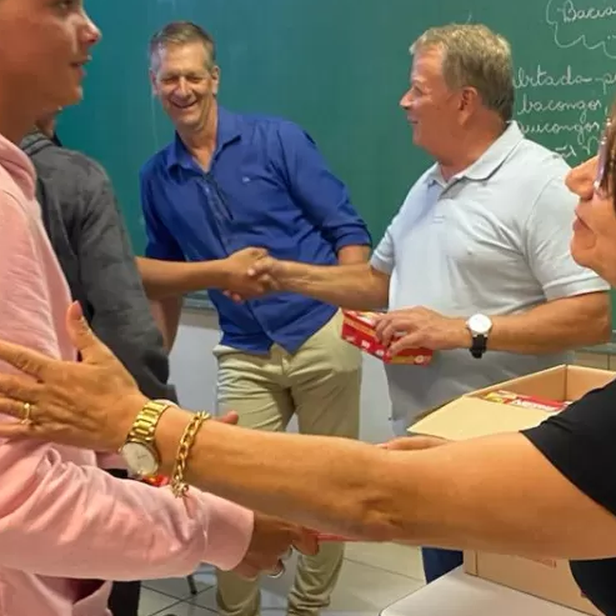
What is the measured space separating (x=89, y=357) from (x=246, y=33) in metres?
3.29

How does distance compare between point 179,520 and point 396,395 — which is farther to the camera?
point 396,395

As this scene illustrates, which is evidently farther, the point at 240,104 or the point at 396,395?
the point at 240,104

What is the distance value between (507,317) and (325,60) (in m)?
1.92

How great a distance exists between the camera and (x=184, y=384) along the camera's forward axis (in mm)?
4688

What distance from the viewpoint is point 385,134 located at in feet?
12.8

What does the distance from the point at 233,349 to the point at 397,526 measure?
226 cm

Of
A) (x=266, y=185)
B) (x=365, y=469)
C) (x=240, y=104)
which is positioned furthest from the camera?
(x=240, y=104)

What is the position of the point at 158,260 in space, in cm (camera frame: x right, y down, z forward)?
(-46, -14, 322)

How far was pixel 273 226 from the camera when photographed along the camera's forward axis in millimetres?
3230

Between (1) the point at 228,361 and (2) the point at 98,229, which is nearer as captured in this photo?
(2) the point at 98,229

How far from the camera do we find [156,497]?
1.15m

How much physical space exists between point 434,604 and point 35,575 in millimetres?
817

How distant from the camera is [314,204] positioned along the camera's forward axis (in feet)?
10.7

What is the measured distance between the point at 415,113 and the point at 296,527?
4.77 feet

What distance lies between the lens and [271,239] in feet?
10.6

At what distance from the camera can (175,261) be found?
3.29m

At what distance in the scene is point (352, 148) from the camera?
3.99 meters

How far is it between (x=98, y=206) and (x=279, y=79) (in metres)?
2.24

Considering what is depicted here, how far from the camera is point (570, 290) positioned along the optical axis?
2.33 m

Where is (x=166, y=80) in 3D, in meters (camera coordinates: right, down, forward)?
(-0.42, -0.67, 3.13)

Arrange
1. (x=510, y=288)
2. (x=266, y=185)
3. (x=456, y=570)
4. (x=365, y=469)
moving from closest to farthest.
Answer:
(x=365, y=469) → (x=456, y=570) → (x=510, y=288) → (x=266, y=185)

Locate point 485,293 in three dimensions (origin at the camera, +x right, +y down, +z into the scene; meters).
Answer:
(0.41, -0.03, 2.44)
